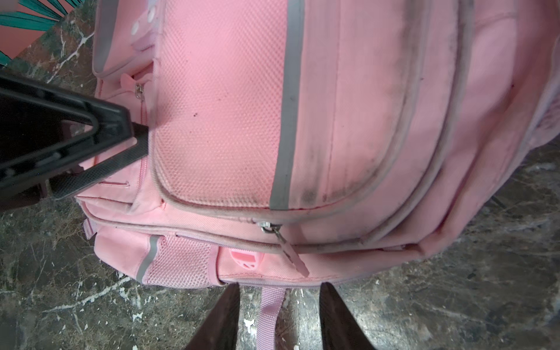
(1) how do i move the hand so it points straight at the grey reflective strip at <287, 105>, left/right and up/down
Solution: Right by 0.3 in, up by 2.9 in
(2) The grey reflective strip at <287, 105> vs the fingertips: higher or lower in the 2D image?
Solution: Higher
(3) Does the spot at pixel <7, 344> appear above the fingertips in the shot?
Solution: No
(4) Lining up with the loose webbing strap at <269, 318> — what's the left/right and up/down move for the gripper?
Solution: Left by 0.3 in, down by 4.0 in
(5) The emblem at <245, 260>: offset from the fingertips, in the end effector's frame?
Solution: Left by 1.0 in, down by 1.3 in, forward by 2.0 in
